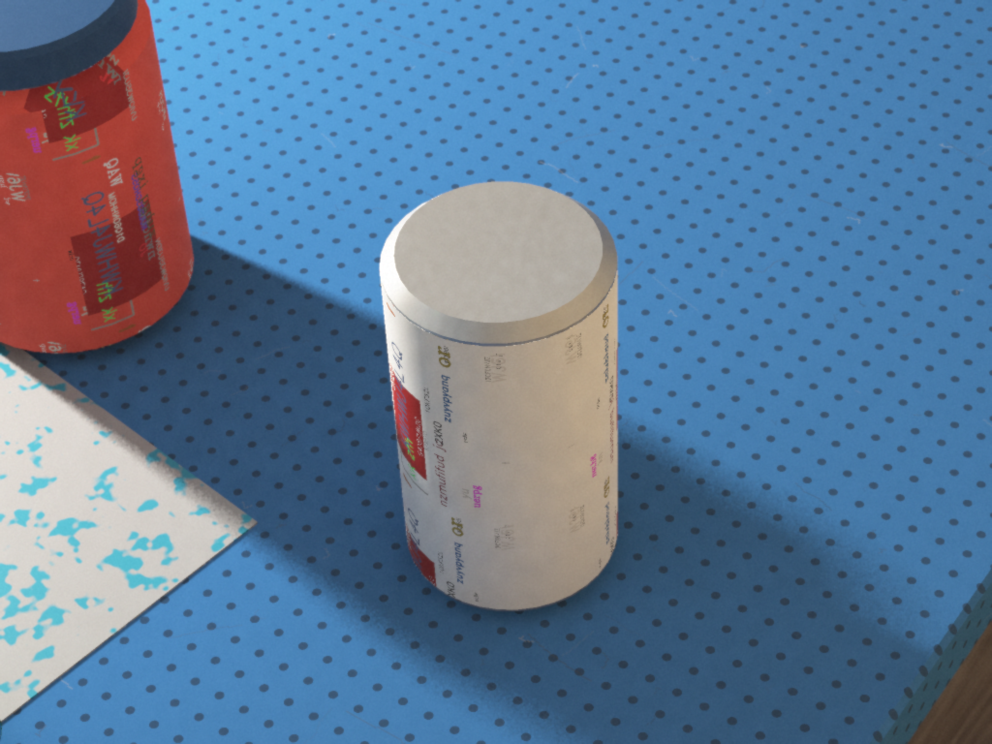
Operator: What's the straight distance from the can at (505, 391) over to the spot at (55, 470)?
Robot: 19.1 centimeters
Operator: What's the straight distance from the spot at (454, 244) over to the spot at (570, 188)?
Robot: 20.7 centimeters
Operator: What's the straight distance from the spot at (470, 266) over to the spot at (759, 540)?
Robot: 14.9 centimeters
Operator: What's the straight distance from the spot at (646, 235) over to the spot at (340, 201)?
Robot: 11.3 centimeters
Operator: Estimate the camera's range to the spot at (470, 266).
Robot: 63.2 centimeters
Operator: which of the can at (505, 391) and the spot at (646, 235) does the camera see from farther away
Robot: the spot at (646, 235)
